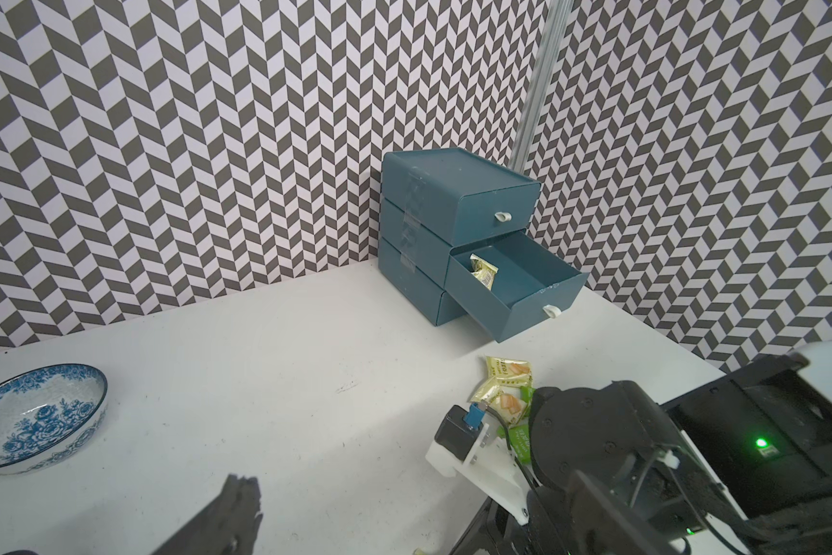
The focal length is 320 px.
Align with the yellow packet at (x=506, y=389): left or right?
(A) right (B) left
(A)
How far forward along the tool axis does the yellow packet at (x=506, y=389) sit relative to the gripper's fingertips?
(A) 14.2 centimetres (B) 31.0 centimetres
(B)
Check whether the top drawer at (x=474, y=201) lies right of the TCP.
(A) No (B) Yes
(B)
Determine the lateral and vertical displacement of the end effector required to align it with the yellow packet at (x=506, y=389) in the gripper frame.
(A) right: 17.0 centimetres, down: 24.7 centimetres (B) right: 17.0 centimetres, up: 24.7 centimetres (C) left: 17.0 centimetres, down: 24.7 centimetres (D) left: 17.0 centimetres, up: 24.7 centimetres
(A)
